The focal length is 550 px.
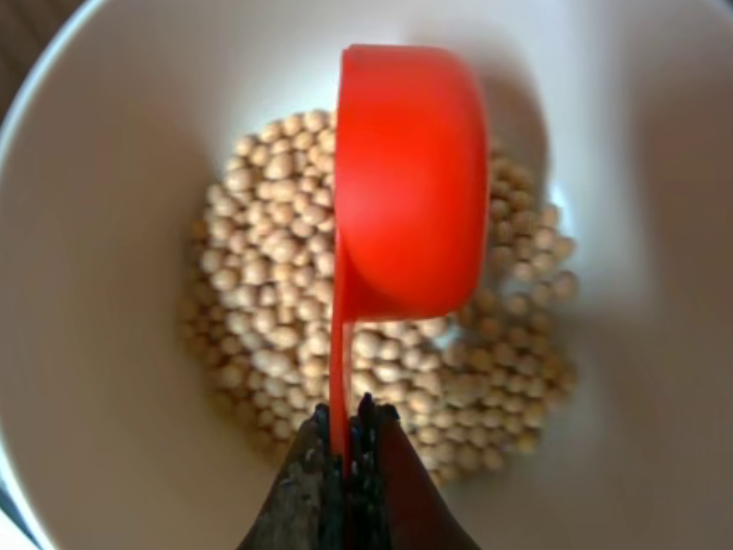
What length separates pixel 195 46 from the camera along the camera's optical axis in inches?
5.67

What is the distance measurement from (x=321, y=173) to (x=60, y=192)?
0.078 meters

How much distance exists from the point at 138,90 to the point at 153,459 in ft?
0.333

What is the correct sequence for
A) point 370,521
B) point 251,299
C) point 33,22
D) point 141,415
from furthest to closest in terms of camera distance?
point 33,22
point 251,299
point 141,415
point 370,521

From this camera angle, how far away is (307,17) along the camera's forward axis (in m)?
0.147

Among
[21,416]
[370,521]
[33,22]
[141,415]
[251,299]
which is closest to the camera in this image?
[370,521]

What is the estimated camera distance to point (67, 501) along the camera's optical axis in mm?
122

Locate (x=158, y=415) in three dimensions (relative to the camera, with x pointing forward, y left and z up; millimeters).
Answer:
(161, 62, -42)

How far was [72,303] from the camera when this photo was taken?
0.146 m

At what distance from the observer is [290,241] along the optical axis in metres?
0.181

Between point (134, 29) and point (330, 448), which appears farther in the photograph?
point (134, 29)

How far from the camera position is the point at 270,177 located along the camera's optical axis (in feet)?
0.596

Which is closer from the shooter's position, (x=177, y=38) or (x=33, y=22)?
(x=177, y=38)

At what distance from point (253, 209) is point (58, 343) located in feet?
0.239

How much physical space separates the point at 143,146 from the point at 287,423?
9.8cm

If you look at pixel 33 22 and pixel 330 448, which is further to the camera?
pixel 33 22

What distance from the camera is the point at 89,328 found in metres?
0.150

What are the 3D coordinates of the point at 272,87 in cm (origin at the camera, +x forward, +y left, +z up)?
(16.9, 2.9, 5.8)

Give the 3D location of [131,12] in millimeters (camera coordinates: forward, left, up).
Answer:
(126, 56, 62)

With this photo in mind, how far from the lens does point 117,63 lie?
0.133 meters

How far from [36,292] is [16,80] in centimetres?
12.0

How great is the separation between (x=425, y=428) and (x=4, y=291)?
0.130m

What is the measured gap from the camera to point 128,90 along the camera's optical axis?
5.55 inches
